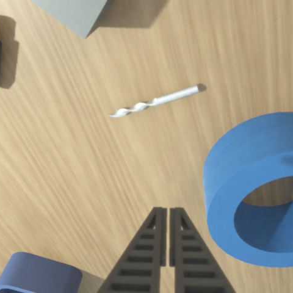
Question: Which one's further back, the surface at 280,128 or the surface at 33,140?
a: the surface at 280,128
b: the surface at 33,140
Answer: b

Question: please estimate depth for the surface at 161,99
a: 38.8 centimeters
b: 19.8 centimeters
Answer: b

Question: Need the closer of the surface at 90,117 and the surface at 198,39 to the camera.
a: the surface at 198,39
b: the surface at 90,117
Answer: a

